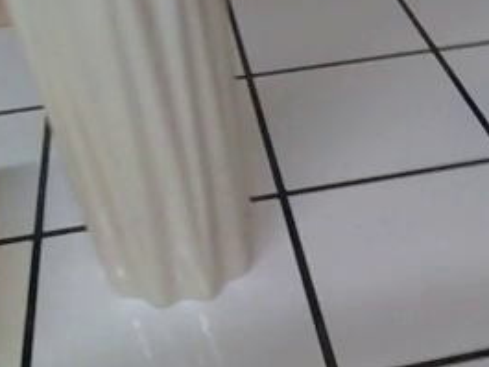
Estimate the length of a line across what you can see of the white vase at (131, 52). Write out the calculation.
Physical size ≈ 5.5 cm
Edges: (34, 70), (228, 35)
Apparent size = √((228 − 34)² + (70 − 35)²) = 197 px
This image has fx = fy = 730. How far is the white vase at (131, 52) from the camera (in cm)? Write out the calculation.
Distance = focal length × physical size / apparent size = 730 × 5.5 / 197 = 20.4 cm
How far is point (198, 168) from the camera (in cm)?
22.3
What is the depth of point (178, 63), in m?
0.199
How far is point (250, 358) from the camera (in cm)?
24.3
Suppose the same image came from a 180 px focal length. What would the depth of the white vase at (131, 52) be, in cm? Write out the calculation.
Distance = focal length × physical size / apparent size = 180 × 5.5 / 197 = 5.0 cm
